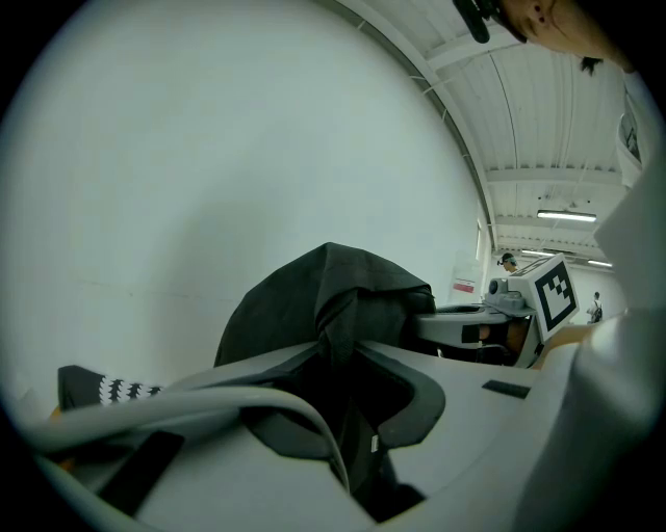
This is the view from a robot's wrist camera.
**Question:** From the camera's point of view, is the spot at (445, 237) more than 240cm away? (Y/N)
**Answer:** N

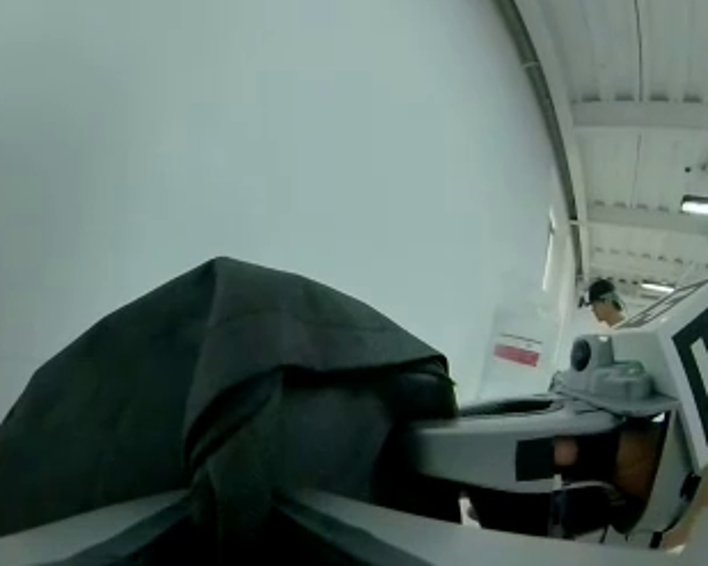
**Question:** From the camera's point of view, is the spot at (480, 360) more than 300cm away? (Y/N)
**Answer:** N

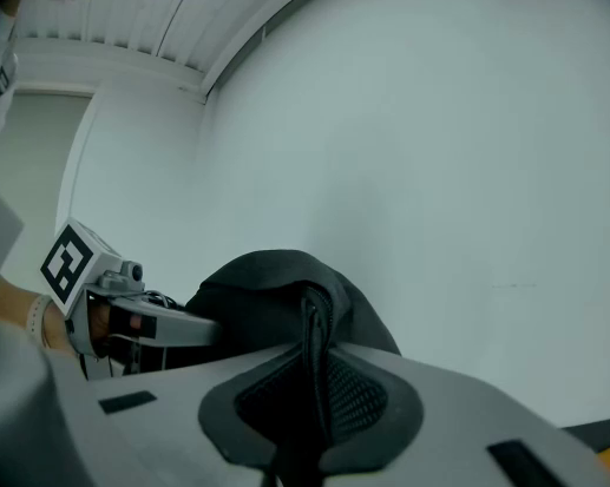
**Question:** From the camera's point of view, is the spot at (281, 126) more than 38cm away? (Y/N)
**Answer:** Y

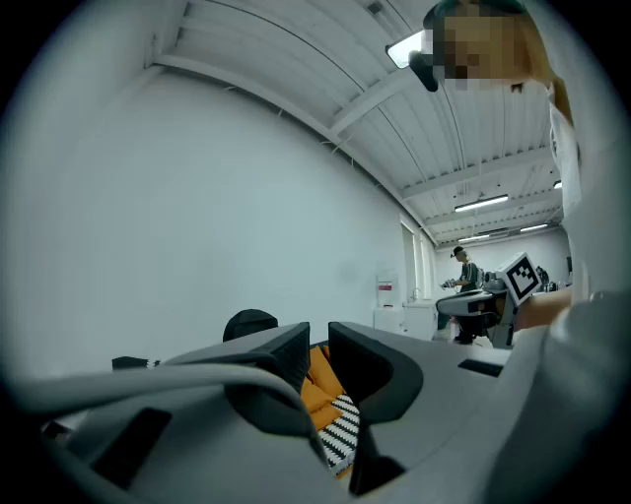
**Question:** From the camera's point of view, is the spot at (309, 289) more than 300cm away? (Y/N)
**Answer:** N

